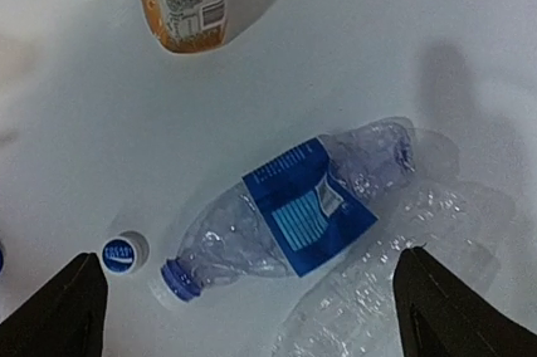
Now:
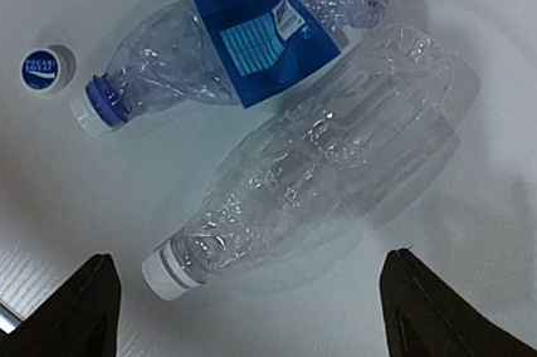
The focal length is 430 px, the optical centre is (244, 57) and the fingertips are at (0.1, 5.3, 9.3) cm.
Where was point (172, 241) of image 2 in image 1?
out of view
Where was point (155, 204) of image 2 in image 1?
out of view
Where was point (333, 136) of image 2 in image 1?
[377, 295]
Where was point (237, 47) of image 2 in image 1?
[287, 224]
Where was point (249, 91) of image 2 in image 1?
[302, 262]
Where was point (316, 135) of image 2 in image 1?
[362, 296]
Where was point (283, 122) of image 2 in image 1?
[333, 285]
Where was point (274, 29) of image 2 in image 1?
[318, 206]
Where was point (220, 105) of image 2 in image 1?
[278, 277]
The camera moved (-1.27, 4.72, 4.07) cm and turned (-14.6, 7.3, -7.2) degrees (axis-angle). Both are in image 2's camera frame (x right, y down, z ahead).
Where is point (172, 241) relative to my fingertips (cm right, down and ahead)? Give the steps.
Match in image 1: out of view, so can't triangulate
Estimated depth: about 23.0 cm
Right of the camera: about -4.1 cm
Down from the camera: about 10.7 cm
From the fingertips = (right, down, depth) - fingertips = (-4.1, 10.7, 23.0) - (0.1, 5.3, 9.3) = (-4.2, 5.4, 13.7) cm
Between the fingers? no
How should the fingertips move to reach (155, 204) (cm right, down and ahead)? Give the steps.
Match in image 1: out of view, so can't triangulate
Estimated depth: about 24.9 cm
Right of the camera: about -5.5 cm
Down from the camera: about 9.0 cm
From the fingertips = (right, down, depth) - fingertips = (-5.5, 9.0, 24.9) - (0.1, 5.3, 9.3) = (-5.6, 3.7, 15.6) cm
Between the fingers? no
